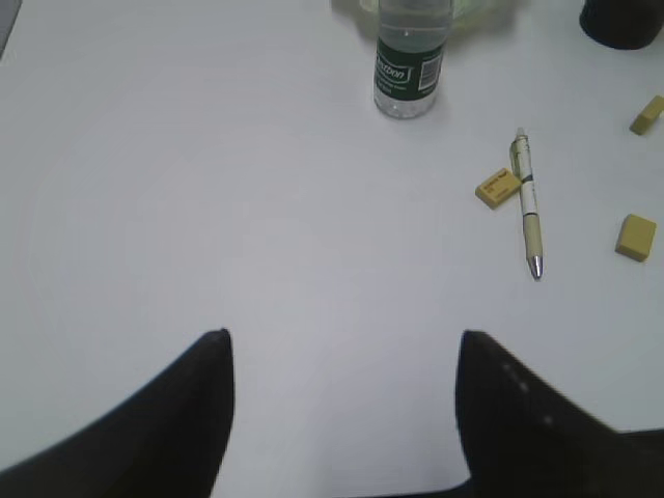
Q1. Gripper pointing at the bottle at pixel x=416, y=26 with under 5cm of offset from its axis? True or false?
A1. false

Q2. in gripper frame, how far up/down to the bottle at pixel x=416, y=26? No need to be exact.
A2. up by 8cm

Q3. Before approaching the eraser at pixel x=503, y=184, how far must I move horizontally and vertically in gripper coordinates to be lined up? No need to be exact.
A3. right by 14cm, then down by 4cm

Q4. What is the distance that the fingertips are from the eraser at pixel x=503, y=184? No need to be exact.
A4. 34cm

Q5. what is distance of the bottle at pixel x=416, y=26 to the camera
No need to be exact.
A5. 39cm

